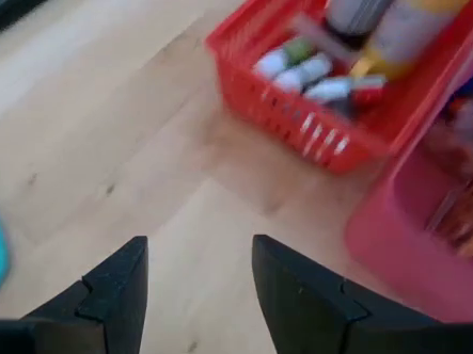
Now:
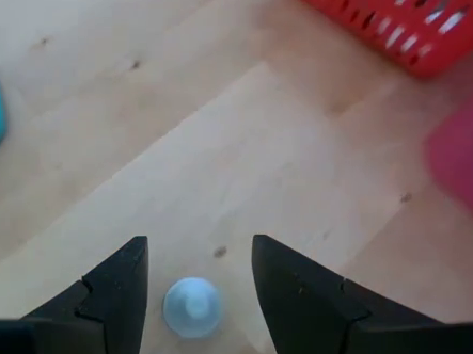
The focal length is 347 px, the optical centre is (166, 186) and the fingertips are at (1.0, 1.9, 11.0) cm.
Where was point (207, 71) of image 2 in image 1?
[169, 188]
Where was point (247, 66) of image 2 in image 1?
[200, 180]
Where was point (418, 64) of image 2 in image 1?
[329, 168]
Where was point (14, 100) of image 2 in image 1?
[15, 237]
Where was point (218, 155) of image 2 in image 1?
[185, 261]
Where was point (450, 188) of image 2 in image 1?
[368, 266]
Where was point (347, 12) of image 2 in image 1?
[271, 126]
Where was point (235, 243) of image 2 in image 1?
[203, 337]
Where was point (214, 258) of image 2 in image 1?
[188, 352]
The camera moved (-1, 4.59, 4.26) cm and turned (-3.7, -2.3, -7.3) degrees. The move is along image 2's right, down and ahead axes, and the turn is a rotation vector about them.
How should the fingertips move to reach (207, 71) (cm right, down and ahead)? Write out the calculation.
In image 1: (169, 188)
Lens distortion: small
With the camera's turn undone = (169, 188) rotated by (3.7, 2.3, 7.3) degrees = (184, 167)
Shift in y = 167 − 71 = 96 px
Pixels from centre = 167 − 186 = -19 px
Depth = (focal length × move down − pixels from centre × move ahead) / shift = (347 × 4.59 − (-19) × 4.26) / 96 = (1592.73 − (-80.94)) / 96 = 1673.67 / 96 = 17.4 cm
Right of the camera = (x − centre x) × depth / focal length = (207 − 166) × 17.4 / 347 = 2.1 cm
Down from the camera = (y − centre y) × depth / focal length = (71 − 186) × 17.4 / 347 = -5.8 cm
From the fingertips = (right, down, depth) − fingertips = (2.1, -5.8, 17.4) − (1.0, 1.9, 11.0) = (1.1, -7.7, 6.4) cm
Is that point where the fingertips would close? no
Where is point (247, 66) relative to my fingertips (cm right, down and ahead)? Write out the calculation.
In image 1: (200, 180)
Lens distortion: small
With the camera's turn undone = (200, 180) rotated by (3.7, 2.3, 7.3) degrees = (216, 163)
Shift in y = 163 − 66 = 97 px
Pixels from centre = 163 − 186 = -23 px
Depth = (focal length × move down − pixels from centre × move ahead) / shift = (347 × 4.59 − (-23) × 4.26) / 97 = (1592.73 − (-97.98)) / 97 = 1690.71 / 97 = 17.4 cm
Right of the camera = (x − centre x) × depth / focal length = (247 − 166) × 17.4 / 347 = 4.1 cm
Down from the camera = (y − centre y) × depth / focal length = (66 − 186) × 17.4 / 347 = -6.0 cm
From the fingertips = (right, down, depth) − fingertips = (4.1, -6.0, 17.4) − (1.0, 1.9, 11.0) = (3.1, -7.9, 6.4) cm
Is that point where the fingertips would close? no
